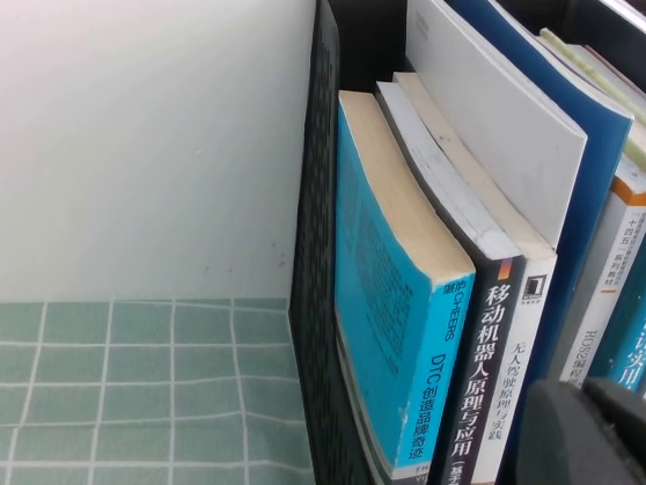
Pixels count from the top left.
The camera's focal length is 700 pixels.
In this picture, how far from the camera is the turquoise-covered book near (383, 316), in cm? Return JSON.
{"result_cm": 32.1}
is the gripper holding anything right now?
it doesn't look like it's holding anything, though only a dark, blurry part shows at the lower right.
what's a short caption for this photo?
books in a black holder
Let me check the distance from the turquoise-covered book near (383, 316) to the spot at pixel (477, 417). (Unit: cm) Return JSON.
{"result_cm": 6.4}
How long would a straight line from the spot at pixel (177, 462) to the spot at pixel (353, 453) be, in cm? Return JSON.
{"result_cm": 15.2}
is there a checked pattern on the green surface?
yes, it has a grid of pale lines.
